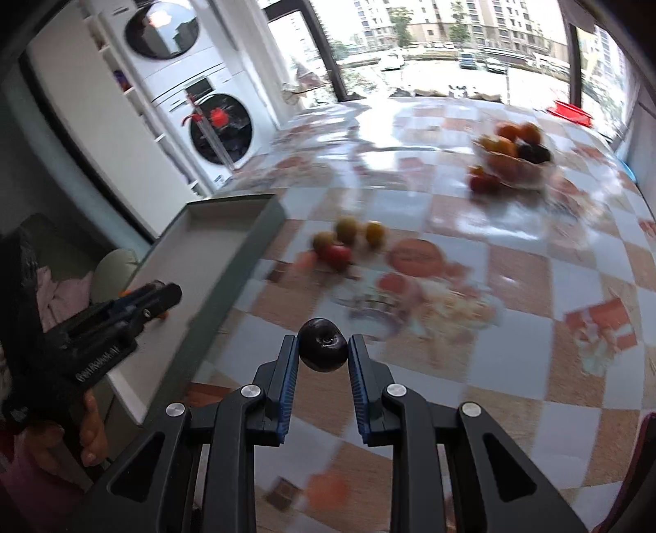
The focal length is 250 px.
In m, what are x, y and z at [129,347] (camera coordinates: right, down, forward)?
(-0.112, 0.039, 0.112)

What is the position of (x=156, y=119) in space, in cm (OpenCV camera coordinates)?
(-88.5, -86.1, 92.9)

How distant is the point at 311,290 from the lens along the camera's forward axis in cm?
22.9

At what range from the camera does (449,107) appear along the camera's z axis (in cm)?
37.3

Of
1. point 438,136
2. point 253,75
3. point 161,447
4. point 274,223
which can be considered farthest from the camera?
point 253,75

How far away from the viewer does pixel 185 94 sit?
3.191 ft

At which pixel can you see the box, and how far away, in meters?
[213, 246], 0.323 meters

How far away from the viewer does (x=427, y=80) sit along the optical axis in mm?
1678

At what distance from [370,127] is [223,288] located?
1.254 feet

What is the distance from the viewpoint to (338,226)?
23.6cm

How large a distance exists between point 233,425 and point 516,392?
0.563 ft

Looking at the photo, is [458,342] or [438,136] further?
[438,136]

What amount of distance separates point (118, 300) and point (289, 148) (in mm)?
412

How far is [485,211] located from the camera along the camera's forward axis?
0.21 meters

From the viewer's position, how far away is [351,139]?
386 mm

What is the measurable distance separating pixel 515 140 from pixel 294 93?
1.57 m

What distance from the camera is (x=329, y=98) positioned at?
60.08 inches

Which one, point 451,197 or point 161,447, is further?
point 451,197
